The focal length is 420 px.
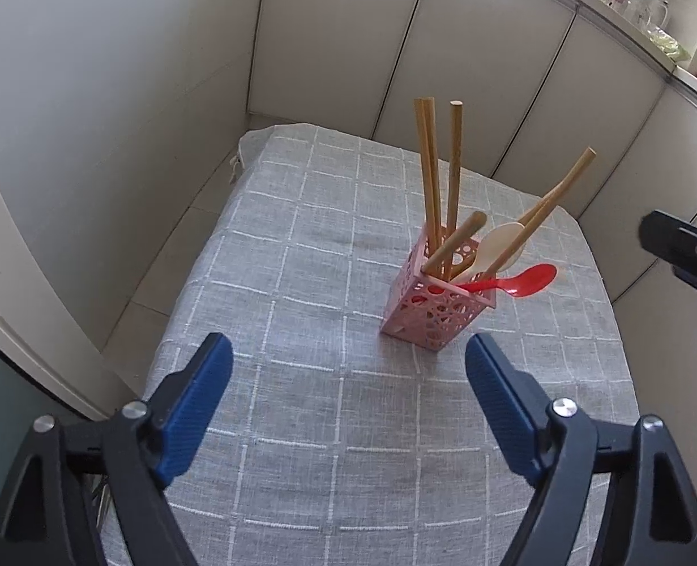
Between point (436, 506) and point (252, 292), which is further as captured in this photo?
point (252, 292)

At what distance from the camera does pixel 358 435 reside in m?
0.270

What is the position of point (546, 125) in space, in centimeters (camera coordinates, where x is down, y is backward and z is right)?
(-43.1, -80.4, 56.6)

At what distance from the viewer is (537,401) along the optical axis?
0.070m

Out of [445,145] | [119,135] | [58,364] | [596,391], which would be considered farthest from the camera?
[445,145]

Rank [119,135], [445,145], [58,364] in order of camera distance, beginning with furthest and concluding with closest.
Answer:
[445,145] → [119,135] → [58,364]

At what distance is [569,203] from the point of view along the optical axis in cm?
99.4

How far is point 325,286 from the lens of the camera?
0.353 metres

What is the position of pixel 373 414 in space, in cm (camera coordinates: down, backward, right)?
(11.2, -28.4, 2.1)

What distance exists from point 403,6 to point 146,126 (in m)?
0.635

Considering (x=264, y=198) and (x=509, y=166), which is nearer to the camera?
(x=264, y=198)

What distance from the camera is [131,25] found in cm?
30.8

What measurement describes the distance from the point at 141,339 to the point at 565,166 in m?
1.200

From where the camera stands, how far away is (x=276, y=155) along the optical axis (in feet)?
1.495

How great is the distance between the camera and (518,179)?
965 mm

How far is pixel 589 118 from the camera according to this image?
2.467 ft

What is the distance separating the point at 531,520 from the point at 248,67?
3.294 feet

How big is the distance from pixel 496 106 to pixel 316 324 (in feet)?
2.672

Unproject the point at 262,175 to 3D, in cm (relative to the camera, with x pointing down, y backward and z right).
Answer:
(-13.6, -42.4, -11.0)

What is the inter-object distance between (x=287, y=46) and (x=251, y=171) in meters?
0.560

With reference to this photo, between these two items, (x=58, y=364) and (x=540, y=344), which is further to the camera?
(x=540, y=344)

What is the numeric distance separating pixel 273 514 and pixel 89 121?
481mm

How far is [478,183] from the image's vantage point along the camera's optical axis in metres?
0.527
